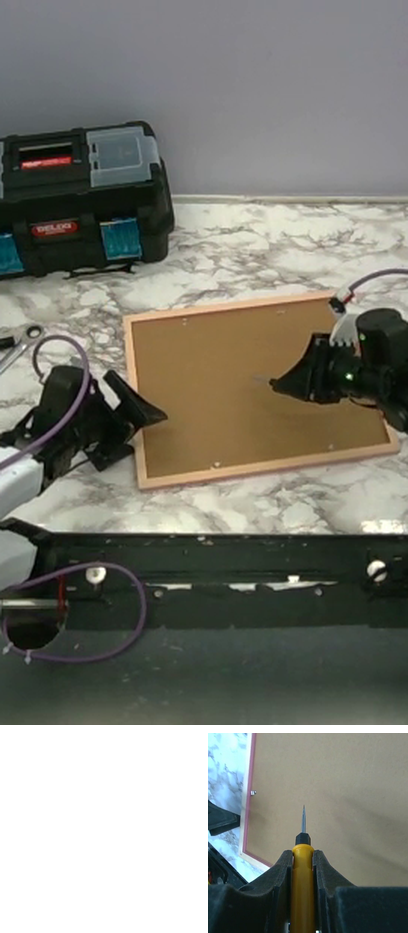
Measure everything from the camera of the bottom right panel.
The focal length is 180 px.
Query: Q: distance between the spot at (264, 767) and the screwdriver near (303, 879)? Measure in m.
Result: Around 0.254 m
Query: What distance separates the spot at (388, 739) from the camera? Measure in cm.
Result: Around 18.0 cm
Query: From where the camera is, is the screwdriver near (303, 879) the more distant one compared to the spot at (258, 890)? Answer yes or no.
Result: Yes
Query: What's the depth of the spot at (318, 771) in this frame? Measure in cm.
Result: Around 23.7 cm
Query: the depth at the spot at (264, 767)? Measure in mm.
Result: Around 305 mm
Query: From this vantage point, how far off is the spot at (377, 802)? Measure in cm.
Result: Around 19.3 cm
